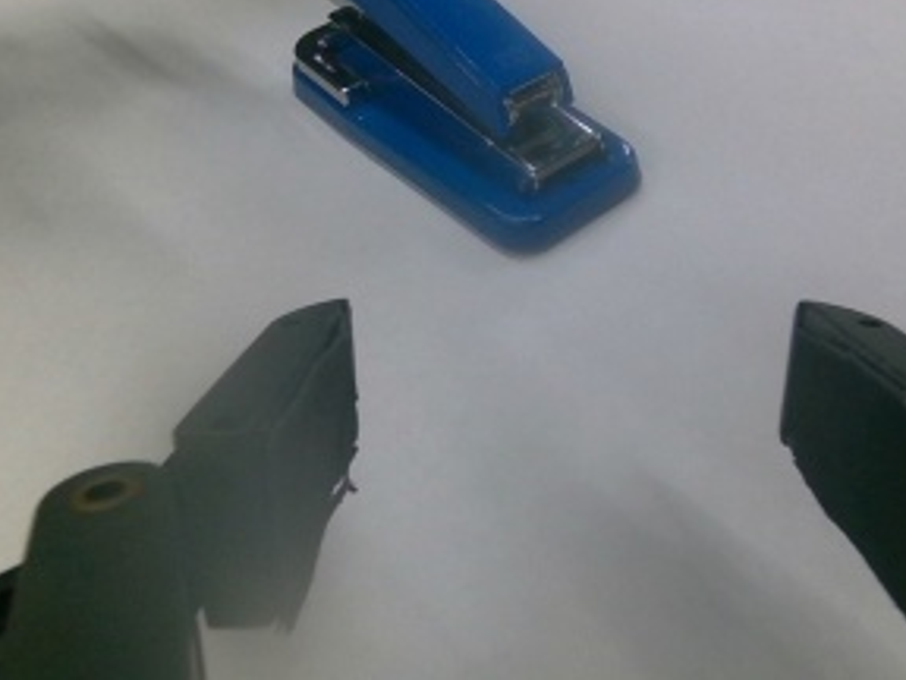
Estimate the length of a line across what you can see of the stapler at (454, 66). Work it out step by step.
Actual size ≈ 6.0 cm
Edges: (374, 155), (508, 9)
Apparent size = √((508 − 374)² + (155 − 9)²) = 198 px
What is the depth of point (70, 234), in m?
0.206
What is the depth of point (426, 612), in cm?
12.5
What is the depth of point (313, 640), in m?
0.123
